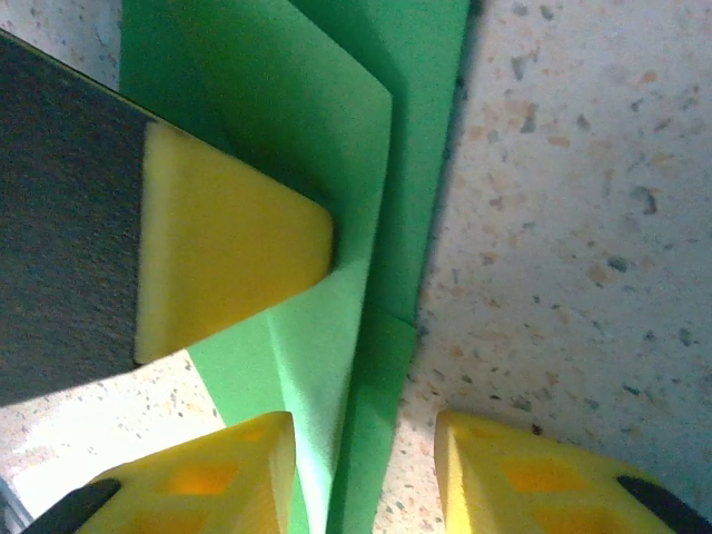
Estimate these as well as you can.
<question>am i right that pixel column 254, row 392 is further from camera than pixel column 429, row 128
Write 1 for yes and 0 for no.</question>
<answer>1</answer>
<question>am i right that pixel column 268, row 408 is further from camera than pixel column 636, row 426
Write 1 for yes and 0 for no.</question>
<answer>1</answer>
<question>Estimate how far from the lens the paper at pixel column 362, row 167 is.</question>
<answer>0.086 m.</answer>
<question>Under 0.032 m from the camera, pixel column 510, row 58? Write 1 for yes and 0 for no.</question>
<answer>0</answer>
